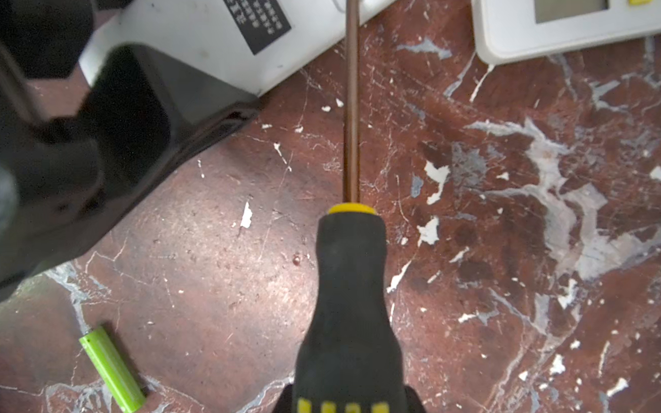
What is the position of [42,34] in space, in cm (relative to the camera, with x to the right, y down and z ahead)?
(-5.4, -3.1, 6.7)

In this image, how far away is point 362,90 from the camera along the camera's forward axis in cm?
14.4

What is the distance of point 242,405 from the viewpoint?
0.17m

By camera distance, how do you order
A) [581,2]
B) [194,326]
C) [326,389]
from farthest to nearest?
[194,326] > [581,2] > [326,389]

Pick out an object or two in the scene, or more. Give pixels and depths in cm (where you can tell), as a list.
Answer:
- table [607,267]: 14.2 cm
- screwdriver [350,267]

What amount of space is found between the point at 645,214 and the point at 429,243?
0.09 m

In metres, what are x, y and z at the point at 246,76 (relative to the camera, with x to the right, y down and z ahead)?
(-0.031, -0.046, 0.130)

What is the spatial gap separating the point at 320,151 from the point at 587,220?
11.7cm

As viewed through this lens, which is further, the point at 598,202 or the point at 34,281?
the point at 34,281

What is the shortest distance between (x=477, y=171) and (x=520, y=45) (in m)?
0.05

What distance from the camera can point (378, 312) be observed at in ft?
0.24

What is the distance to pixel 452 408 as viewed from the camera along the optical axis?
0.16 metres

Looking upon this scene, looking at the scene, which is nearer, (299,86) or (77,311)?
(299,86)

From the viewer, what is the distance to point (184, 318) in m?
0.17

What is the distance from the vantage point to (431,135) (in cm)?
14.3

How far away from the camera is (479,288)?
151 millimetres

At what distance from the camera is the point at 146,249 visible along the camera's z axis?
0.17 metres

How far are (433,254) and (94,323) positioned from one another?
0.564ft
